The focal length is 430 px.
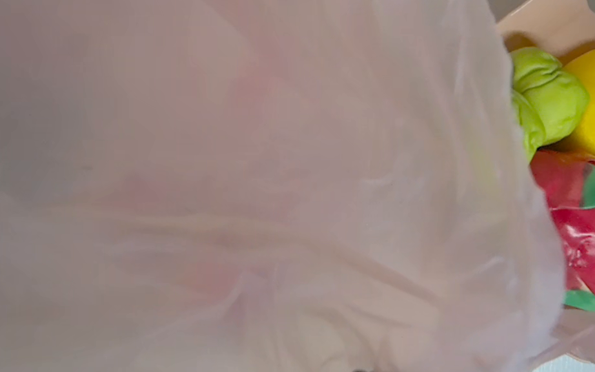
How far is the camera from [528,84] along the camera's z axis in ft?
0.91

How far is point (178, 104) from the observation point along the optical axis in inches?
11.36

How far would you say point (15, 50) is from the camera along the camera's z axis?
274 mm

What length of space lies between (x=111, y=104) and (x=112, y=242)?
0.254 ft

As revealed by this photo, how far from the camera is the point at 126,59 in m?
0.28

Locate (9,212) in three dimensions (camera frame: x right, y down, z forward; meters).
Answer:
(-0.157, 0.012, 0.281)

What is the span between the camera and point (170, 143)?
11.44 inches

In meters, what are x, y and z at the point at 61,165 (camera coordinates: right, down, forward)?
(-0.133, -0.013, 0.285)

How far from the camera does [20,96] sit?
277 millimetres

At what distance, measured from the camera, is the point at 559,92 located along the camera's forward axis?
27.2cm

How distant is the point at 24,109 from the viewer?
27.9cm

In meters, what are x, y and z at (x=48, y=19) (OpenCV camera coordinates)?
(-0.139, -0.091, 0.275)

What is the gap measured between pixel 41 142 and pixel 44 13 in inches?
2.73

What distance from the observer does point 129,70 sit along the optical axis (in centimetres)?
28.4
